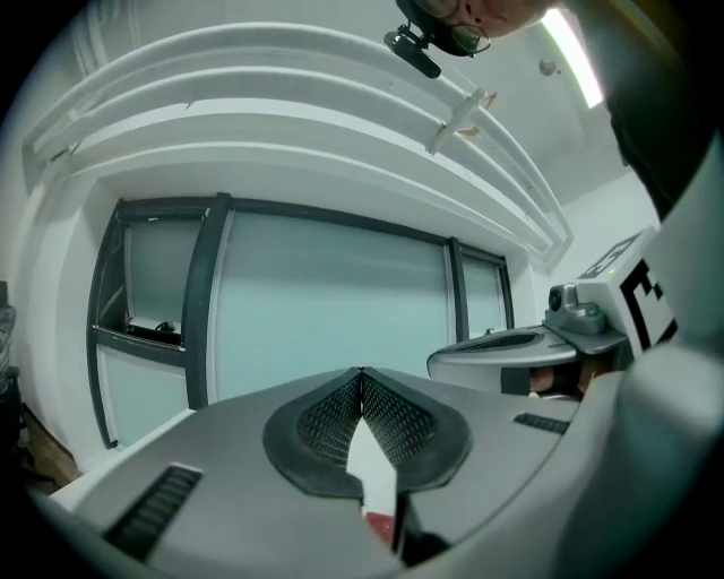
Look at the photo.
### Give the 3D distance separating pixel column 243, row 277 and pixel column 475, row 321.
1.771m

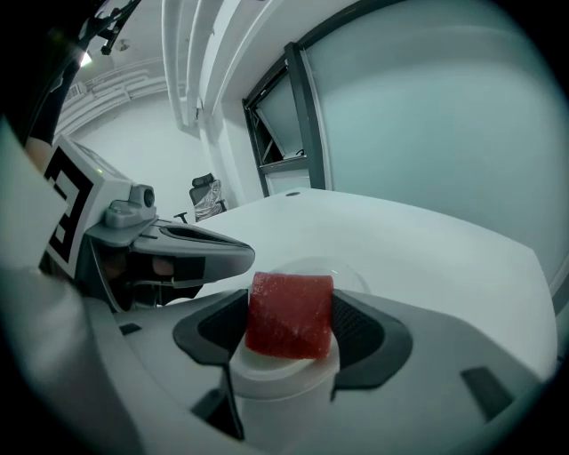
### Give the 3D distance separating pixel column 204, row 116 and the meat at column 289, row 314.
2.525m

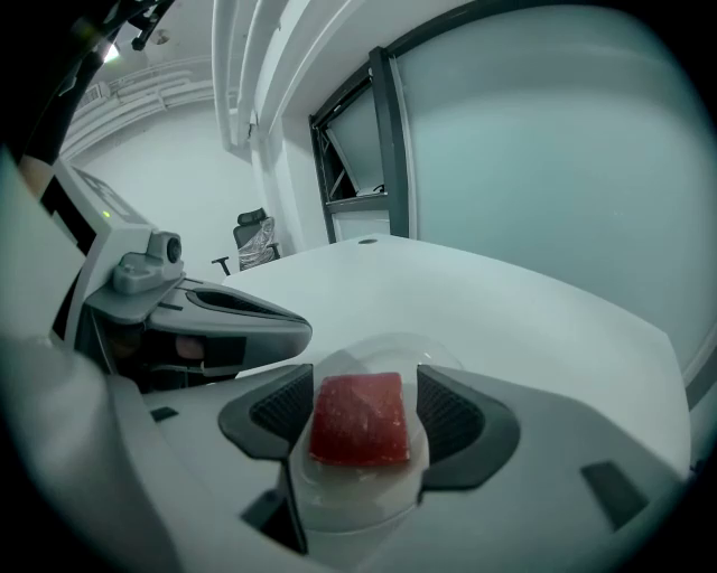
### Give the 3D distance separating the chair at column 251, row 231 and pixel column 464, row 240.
2.065m

